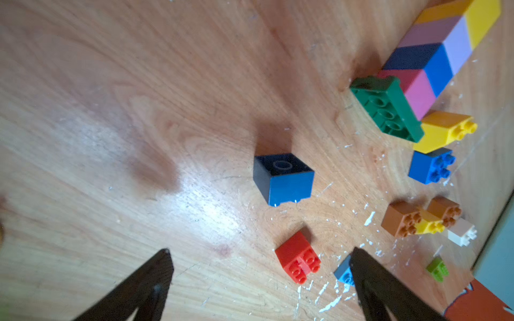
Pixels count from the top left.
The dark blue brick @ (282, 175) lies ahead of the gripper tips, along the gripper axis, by 1.0 inches.
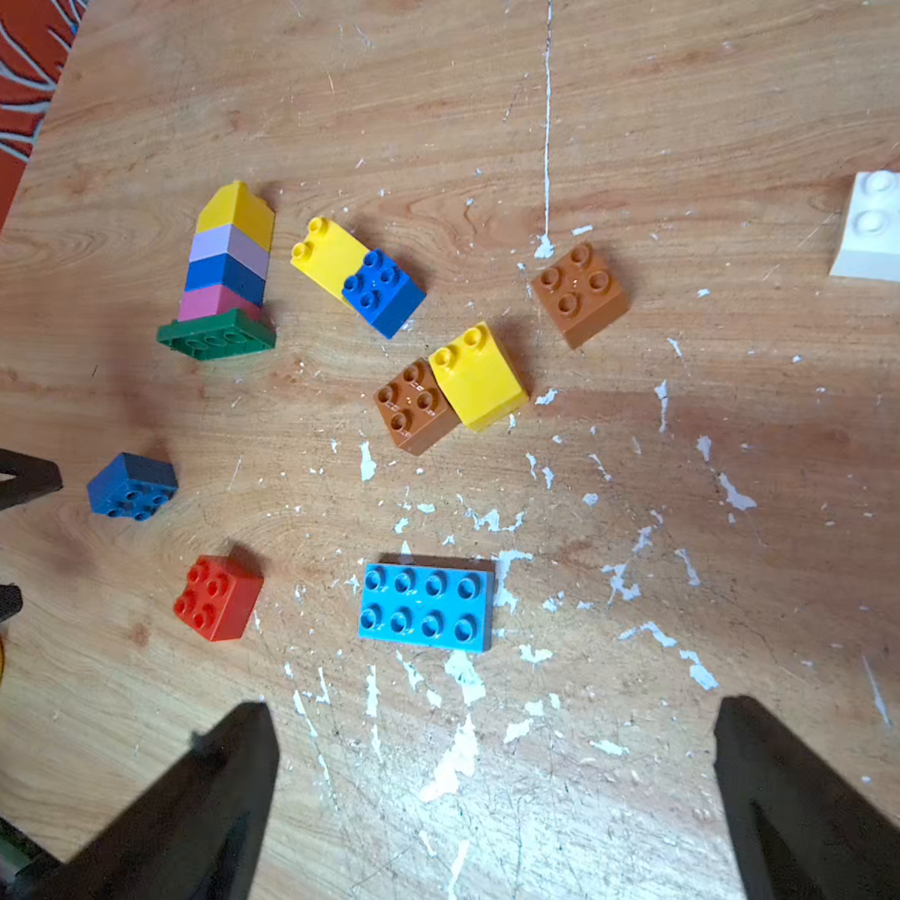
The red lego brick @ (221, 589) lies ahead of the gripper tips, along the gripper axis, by 5.3 inches.
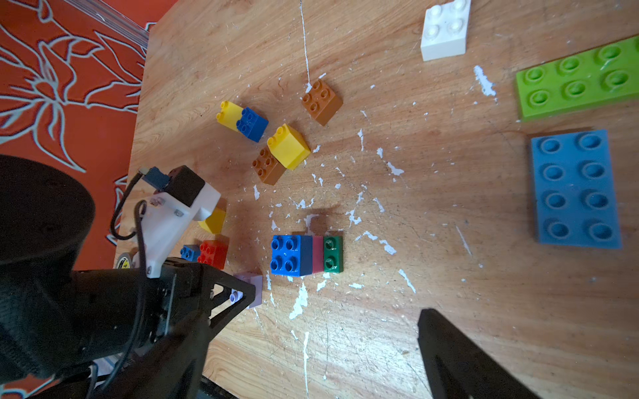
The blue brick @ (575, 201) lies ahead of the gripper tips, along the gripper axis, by 2.2 inches.
